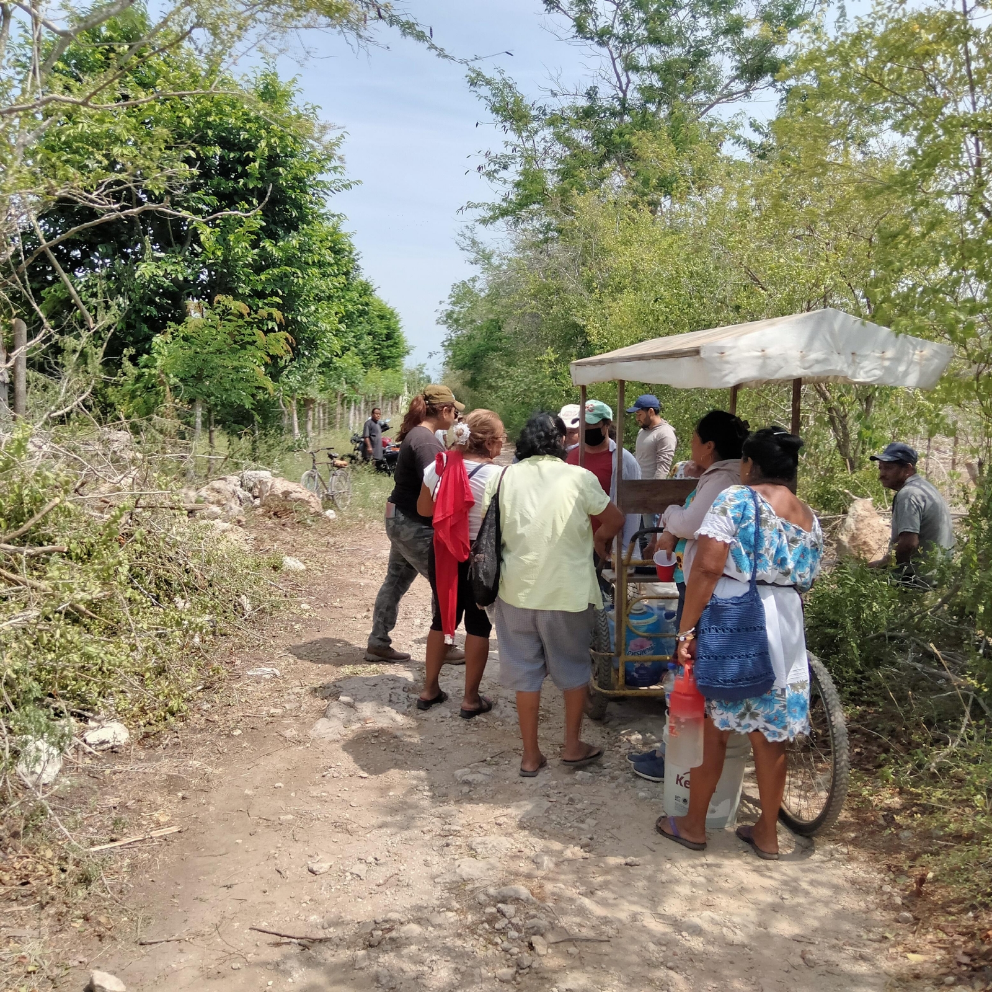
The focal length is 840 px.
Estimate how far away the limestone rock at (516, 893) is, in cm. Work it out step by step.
Opposite edges: (491, 893), (531, 892)
Actual size ~ 15.1 cm
Size in the image = sqrt((531 - 491)**2 + (893 - 892)**2) = 40 px
Distance = focal length * actual size / size in the image = 840 * 15.1 / 40 = 317.1 cm
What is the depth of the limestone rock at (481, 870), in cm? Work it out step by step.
Opposite edges: (455, 869), (500, 870)
Actual size ~ 18.3 cm
Size in the image = sqrt((500 - 455)**2 + (870 - 869)**2) = 45 px
Distance = focal length * actual size / size in the image = 840 * 18.3 / 45 = 341.6 cm
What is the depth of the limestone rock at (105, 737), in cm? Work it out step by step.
Opposite edges: (83, 741), (128, 730)
Actual size ~ 24.8 cm
Size in the image = sqrt((128 - 83)**2 + (741 - 730)**2) = 46 px
Distance = focal length * actual size / size in the image = 840 * 24.8 / 46 = 452.9 cm
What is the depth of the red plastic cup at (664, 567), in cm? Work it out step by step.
Opposite edges: (664, 549), (664, 581)
Actual size ~ 17.6 cm
Size in the image = 581 - 549 = 32 px
Distance = focal length * actual size / size in the image = 840 * 17.6 / 32 = 462.0 cm
